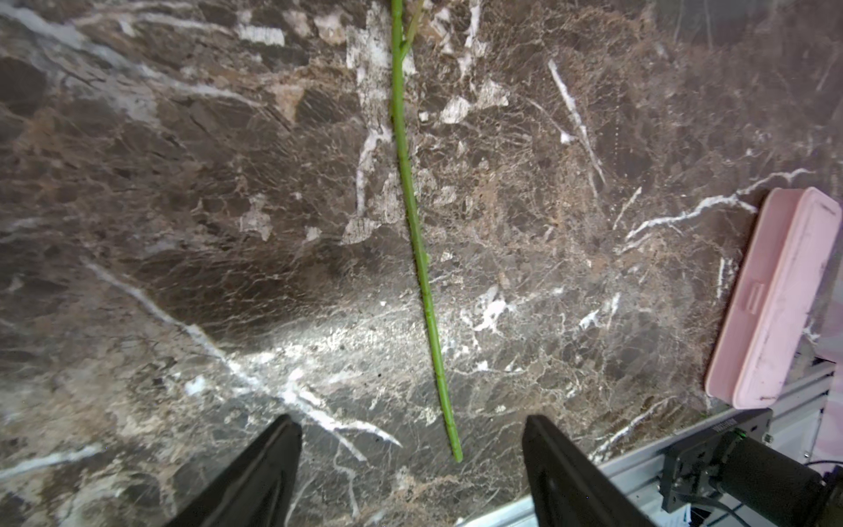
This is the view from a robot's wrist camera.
How far would the fingers have to move in a straight line to touch the pink case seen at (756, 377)? (Unit: inches) Format: JSON
Answer:
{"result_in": 15}
